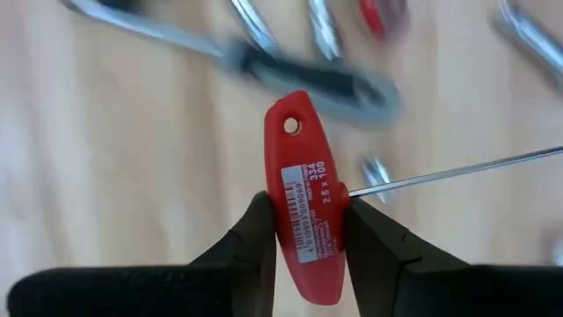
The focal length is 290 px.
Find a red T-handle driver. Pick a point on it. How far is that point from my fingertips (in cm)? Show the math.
Where the fingertips would meet: at (312, 210), depth ~ 10.9 cm
Red T-handle driver: at (304, 216), depth ~ 9.4 cm
Ahead = object depth - fingertip depth = 9.4 - 10.9 = -1.5 cm
Right of the fingertips ~ -0.4 cm
Down from the fingertips ~ 0.0 cm
Distance = sqrt(ahead**2 + right**2 + down**2) = sqrt((-1.5)**2 + (-0.4)**2 + 0.0**2) = 1.6 cm
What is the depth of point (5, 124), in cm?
17.6
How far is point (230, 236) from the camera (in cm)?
7.2
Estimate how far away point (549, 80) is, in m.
0.171
